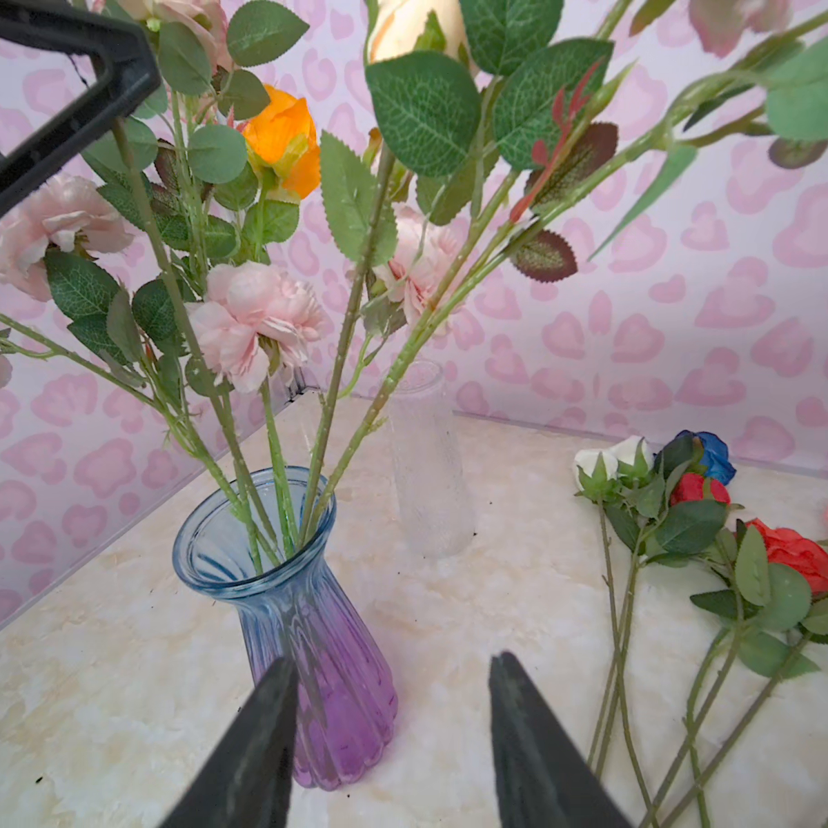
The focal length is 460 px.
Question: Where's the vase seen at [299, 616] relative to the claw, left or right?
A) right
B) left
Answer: B

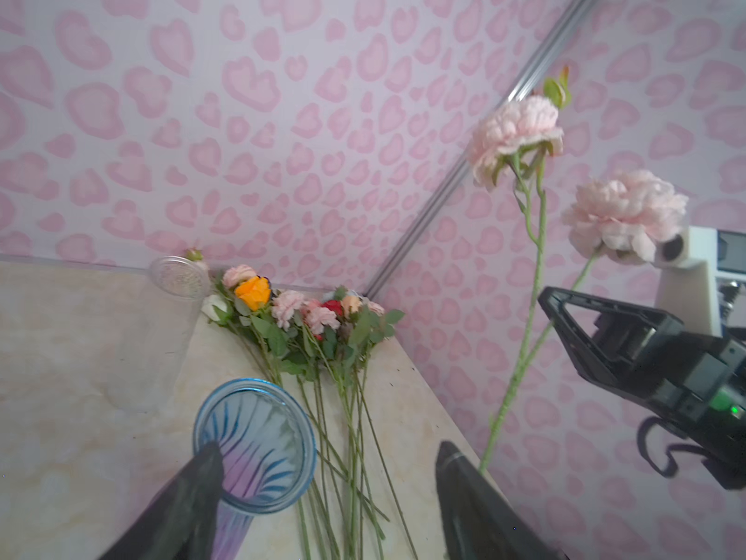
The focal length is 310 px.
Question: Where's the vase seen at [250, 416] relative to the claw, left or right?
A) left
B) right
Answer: A

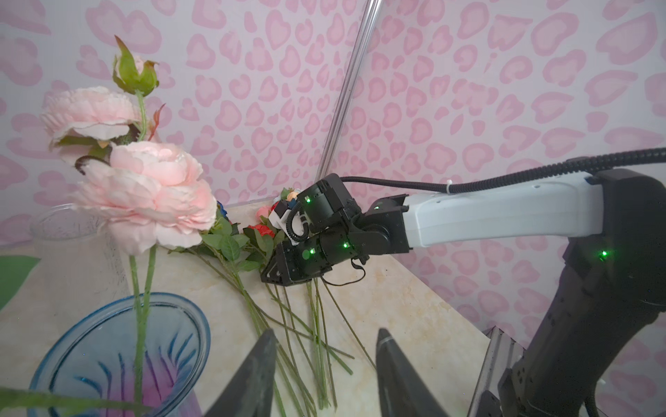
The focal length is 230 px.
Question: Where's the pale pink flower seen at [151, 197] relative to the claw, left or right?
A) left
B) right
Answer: A

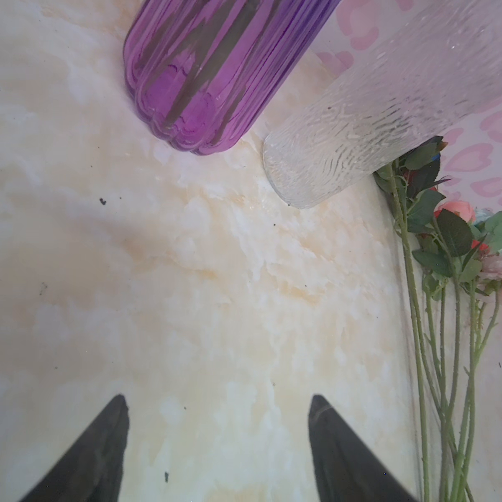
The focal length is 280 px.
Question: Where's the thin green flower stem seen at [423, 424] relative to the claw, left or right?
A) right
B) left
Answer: A

